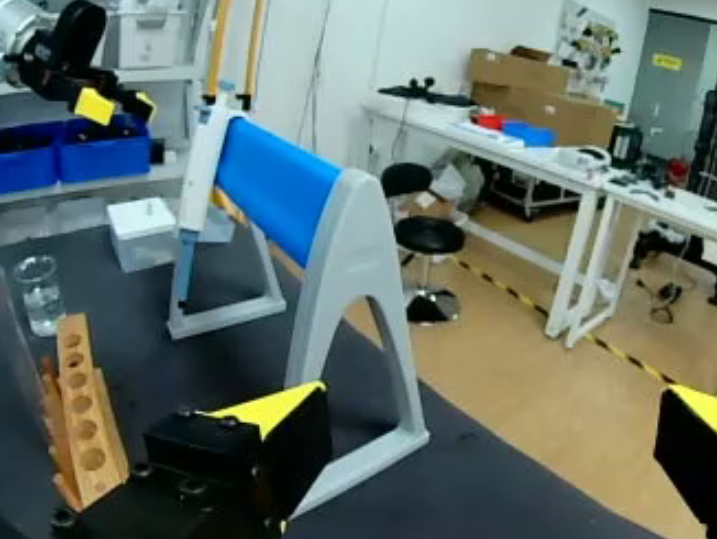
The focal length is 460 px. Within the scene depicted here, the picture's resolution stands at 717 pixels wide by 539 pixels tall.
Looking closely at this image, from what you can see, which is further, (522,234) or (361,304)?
(522,234)

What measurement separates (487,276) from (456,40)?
72.89 inches

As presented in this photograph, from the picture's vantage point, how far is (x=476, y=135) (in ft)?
6.58

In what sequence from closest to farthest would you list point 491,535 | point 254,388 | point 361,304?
1. point 491,535
2. point 254,388
3. point 361,304

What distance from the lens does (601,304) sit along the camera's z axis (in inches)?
85.36

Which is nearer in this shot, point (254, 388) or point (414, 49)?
point (254, 388)

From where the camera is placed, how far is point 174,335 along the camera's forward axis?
1.801ft

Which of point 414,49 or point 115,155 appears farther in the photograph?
point 414,49

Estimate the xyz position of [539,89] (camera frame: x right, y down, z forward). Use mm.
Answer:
(1426, -1480, 3365)

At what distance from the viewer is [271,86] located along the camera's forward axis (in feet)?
8.30

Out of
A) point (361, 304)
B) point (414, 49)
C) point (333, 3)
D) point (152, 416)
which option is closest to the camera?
point (152, 416)

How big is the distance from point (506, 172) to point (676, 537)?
9.405 feet

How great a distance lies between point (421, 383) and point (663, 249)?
2.96 meters

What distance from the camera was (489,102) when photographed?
325.2 centimetres

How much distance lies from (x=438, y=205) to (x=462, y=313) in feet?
2.13

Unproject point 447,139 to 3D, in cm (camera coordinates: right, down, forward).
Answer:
(41.7, -62.7, 215.3)

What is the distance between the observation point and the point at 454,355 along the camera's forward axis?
6.021 feet

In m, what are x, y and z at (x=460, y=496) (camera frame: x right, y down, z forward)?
(0.077, 0.202, 0.371)

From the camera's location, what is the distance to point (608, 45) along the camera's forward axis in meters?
4.10

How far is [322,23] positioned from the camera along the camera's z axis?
249.8 cm

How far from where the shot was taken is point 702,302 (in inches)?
87.26

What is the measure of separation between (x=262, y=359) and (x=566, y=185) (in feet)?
4.96

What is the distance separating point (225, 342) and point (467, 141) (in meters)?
1.70
